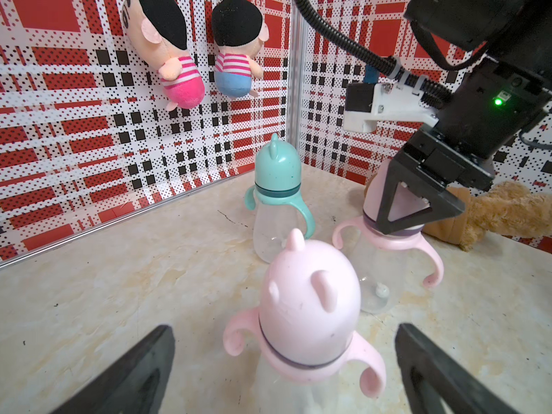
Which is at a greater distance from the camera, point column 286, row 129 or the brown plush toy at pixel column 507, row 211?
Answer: point column 286, row 129
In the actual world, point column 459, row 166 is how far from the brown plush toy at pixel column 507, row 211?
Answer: about 31.3 centimetres
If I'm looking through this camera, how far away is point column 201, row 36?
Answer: about 52.0 centimetres
